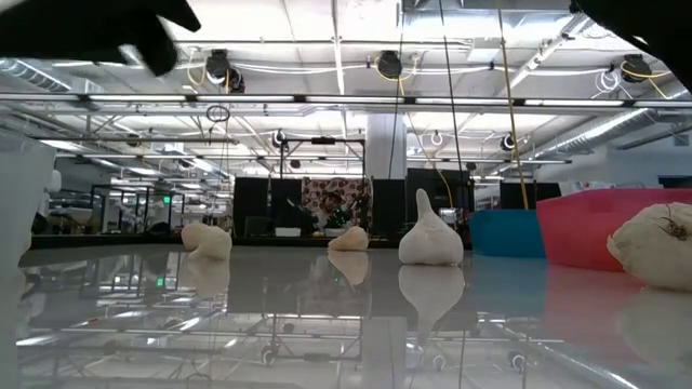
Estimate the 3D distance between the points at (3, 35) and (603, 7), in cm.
44.0
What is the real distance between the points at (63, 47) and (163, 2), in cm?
19.1
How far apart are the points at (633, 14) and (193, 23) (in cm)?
40.9
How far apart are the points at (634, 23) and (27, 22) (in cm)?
45.5
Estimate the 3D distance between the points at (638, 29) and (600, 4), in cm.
4.4
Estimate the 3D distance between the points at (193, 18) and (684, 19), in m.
0.45
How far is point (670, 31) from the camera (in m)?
0.31
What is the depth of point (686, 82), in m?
0.34
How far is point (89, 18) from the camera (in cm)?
20.5
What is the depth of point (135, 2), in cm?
21.8
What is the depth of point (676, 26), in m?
0.30
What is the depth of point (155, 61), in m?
0.24
